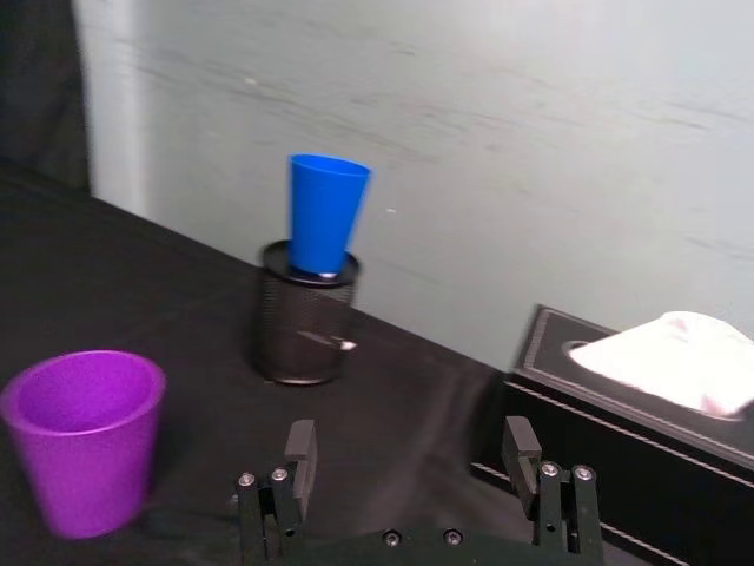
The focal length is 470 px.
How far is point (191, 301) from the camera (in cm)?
47.3
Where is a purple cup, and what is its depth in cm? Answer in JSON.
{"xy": [86, 435], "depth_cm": 20.1}
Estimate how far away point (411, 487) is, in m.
0.317
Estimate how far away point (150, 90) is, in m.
0.944
